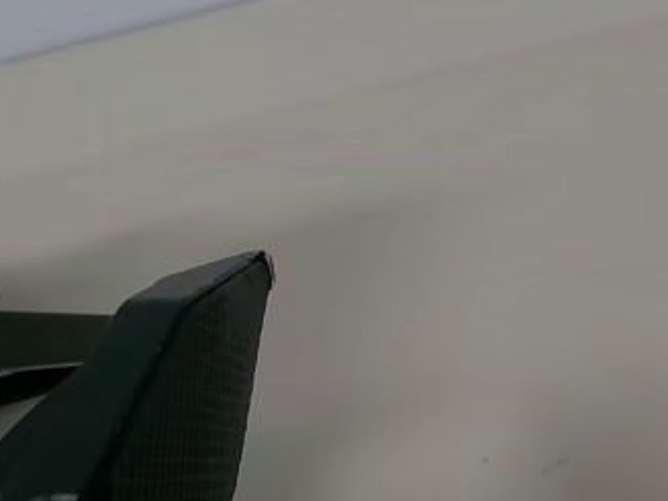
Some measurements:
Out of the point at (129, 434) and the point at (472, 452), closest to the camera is the point at (129, 434).
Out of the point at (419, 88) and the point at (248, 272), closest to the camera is the point at (248, 272).
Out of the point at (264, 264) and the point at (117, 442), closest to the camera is the point at (117, 442).
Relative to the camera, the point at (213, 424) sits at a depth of 3.3 inches.
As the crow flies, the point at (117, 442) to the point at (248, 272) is 1.4 inches.
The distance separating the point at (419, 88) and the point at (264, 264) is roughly 9.4 inches.
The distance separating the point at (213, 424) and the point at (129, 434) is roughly 0.7 inches.
